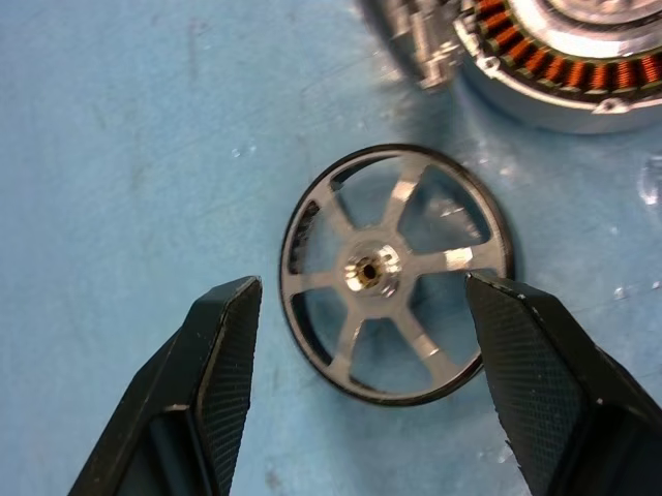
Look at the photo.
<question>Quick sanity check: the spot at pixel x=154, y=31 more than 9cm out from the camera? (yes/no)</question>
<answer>Yes.</answer>
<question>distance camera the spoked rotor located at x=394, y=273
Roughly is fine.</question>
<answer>Roughly 14cm.</answer>
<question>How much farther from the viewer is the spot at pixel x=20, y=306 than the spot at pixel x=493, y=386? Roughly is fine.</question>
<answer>Roughly 13cm.</answer>
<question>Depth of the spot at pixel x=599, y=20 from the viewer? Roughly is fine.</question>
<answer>Roughly 11cm.</answer>
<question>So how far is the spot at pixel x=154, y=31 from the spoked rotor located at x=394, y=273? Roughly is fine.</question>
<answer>Roughly 17cm.</answer>
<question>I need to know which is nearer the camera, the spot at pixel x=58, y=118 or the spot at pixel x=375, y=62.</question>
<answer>The spot at pixel x=375, y=62.</answer>
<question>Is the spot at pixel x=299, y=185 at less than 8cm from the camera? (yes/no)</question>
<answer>No.</answer>
